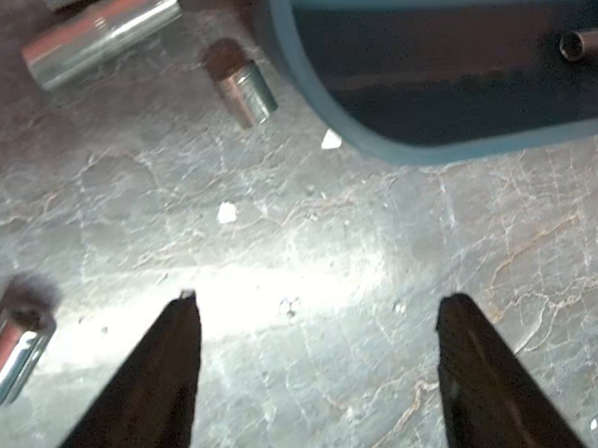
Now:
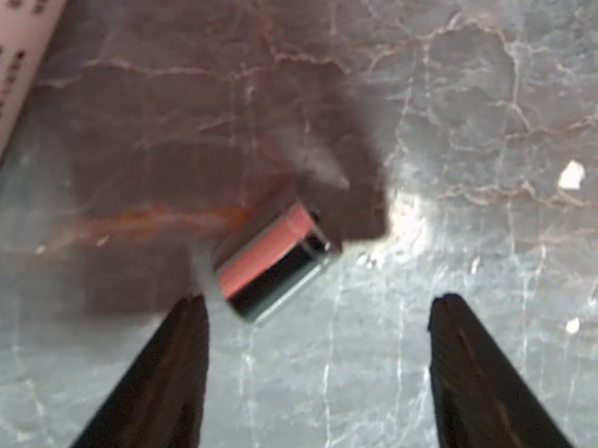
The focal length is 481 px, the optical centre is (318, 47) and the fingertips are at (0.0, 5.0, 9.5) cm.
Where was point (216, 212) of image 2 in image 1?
out of view
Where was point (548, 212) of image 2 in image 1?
[222, 242]
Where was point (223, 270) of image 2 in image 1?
out of view
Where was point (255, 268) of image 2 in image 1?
out of view
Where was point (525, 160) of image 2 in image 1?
[186, 218]
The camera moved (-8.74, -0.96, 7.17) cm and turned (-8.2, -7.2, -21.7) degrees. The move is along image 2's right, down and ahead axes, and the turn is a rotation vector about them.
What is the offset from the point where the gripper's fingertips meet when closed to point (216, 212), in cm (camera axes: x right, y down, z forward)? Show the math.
Match in image 1: out of view, so can't triangulate
Depth ≈ 9.9 cm
Right of the camera ≈ -2.1 cm
Down from the camera ≈ 3.2 cm
From the fingertips = (right, down, depth) - fingertips = (-2.1, 3.2, 9.9) - (0.0, 5.0, 9.5) = (-2.1, -1.8, 0.4) cm
Is that point where the fingertips would close? maybe
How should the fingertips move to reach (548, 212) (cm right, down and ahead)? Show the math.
Match in image 1: (222, 242)
Lens distortion: small
With the camera's turn undone = (222, 242) rotated by (8.2, 7.2, 21.7) degrees = (237, 129)
Disparity in x = 237 - 548 = -311 px
Pixels from centre = 237 - 318 = -81 px
Depth = (focal length × move right - pixels from centre × move ahead) / disparity = (481 × (-8.74) - (-81) × 7.17) / (-311) = (-4203.94 - (-580.77)) / (-311) = -3623.17 / (-311) = 11.7 cm
Right of the camera ≈ 5.6 cm
Down from the camera ≈ 3.7 cm
From the fingertips = (right, down, depth) - fingertips = (5.6, 3.7, 11.7) - (0.0, 5.0, 9.5) = (5.6, -1.3, 2.2) cm
Is that point where the fingertips would close? no
